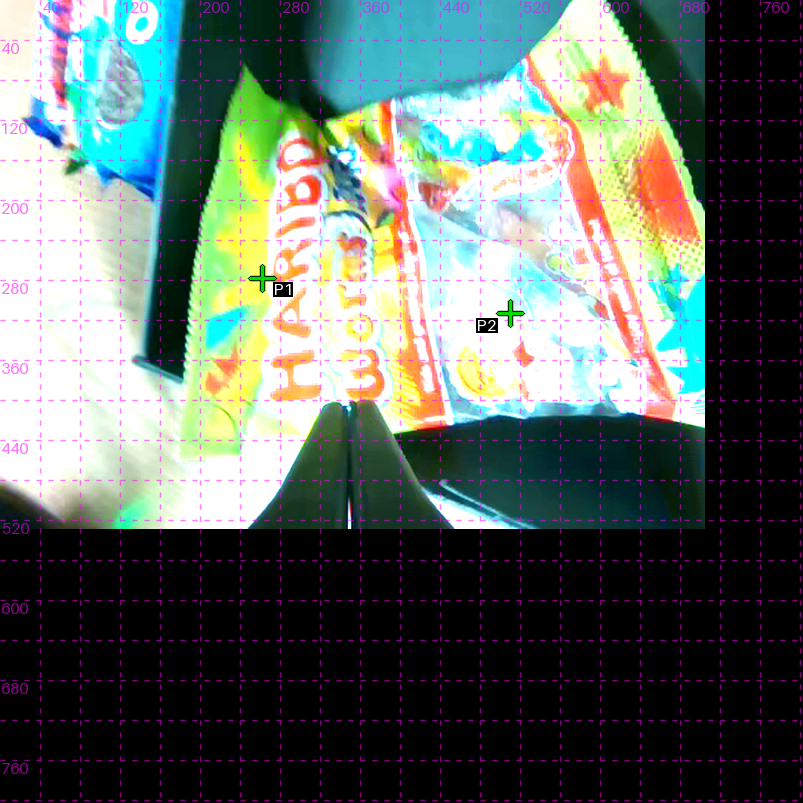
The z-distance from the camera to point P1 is 17.1 centimetres.
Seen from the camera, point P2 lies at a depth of 15.3 centimetres.
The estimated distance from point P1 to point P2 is 8.5 centimetres.
